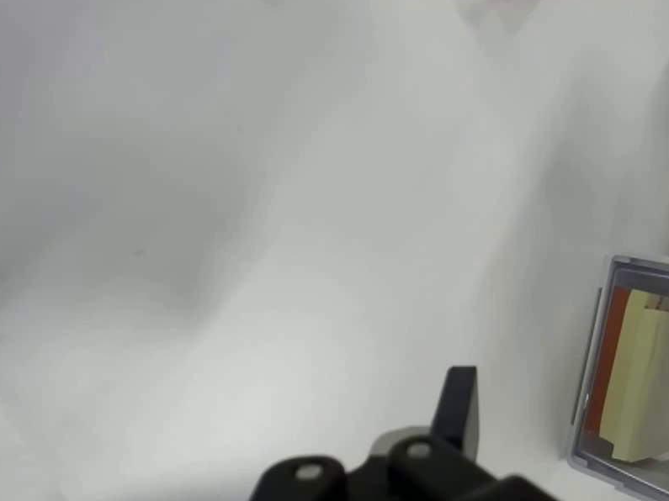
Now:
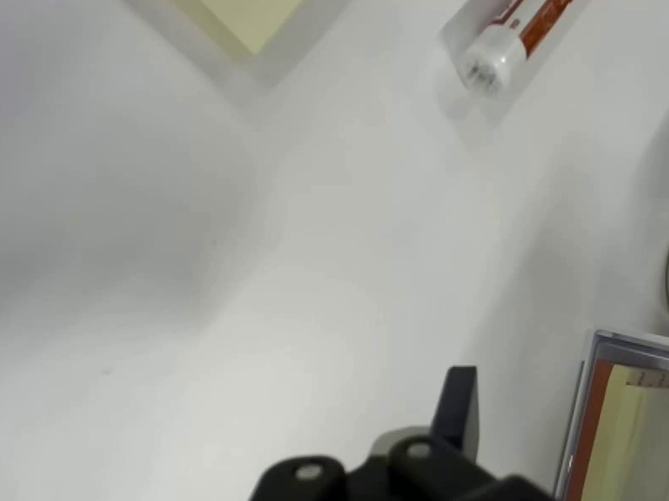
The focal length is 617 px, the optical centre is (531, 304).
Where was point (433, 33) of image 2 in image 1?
out of view
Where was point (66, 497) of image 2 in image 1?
[105, 377]
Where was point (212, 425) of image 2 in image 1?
[242, 319]
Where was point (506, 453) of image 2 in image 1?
[526, 375]
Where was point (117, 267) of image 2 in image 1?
[145, 148]
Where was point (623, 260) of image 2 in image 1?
[639, 188]
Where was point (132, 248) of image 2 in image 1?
[159, 130]
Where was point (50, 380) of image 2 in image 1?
[85, 258]
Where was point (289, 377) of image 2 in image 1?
[315, 278]
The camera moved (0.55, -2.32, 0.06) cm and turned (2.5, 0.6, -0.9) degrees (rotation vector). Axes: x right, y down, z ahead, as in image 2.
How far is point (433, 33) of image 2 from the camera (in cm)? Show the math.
In image 1: out of view, so can't triangulate
Depth ≈ 20.6 cm
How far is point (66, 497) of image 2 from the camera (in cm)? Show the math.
In image 1: (105, 377)
Lens distortion: small
With the camera's turn undone = (105, 377) rotated by (-2.5, -0.6, 0.9) degrees = (91, 398)
Parallax in y = 398 − 497 = -99 px
Pixels from centre = 398 − 304 = 94 px
Depth = (focal length × move down − pixels from centre × move ahead) / parallax = (617 × (-2.32) − 94 × 0.06) / (-99) = (-1431.44 − 5.64) / (-99) = -1437.08 / (-99) = 14.5 cm
